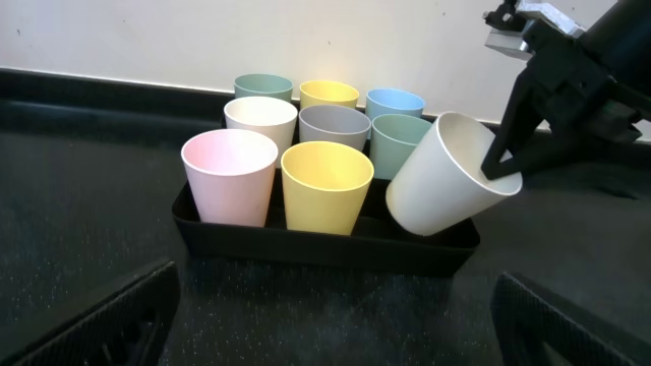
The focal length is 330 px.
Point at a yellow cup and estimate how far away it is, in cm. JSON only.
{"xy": [327, 168], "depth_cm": 31.1}
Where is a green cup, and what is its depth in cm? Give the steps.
Pixel: (254, 84)
Endpoints: (235, 85), (292, 89)
Span in the image = sqrt((292 - 235)^2 + (89 - 85)^2) = 57 px
Actual span ≈ 7.5 cm
Depth = focal length * actual span / span in the image = 330 * 7.5 / 57 = 43.4 cm
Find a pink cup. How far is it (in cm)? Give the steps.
Pixel: (229, 157)
Endpoints: (223, 223), (231, 129)
Span in the image = sqrt((231 - 223)^2 + (223 - 129)^2) = 94 px
Actual span ≈ 8.4 cm
Depth = focal length * actual span / span in the image = 330 * 8.4 / 94 = 29.5 cm
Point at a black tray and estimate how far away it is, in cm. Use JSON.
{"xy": [380, 248], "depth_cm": 27.9}
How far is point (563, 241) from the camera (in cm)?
37.6
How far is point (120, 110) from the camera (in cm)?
50.1
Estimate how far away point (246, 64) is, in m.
0.48
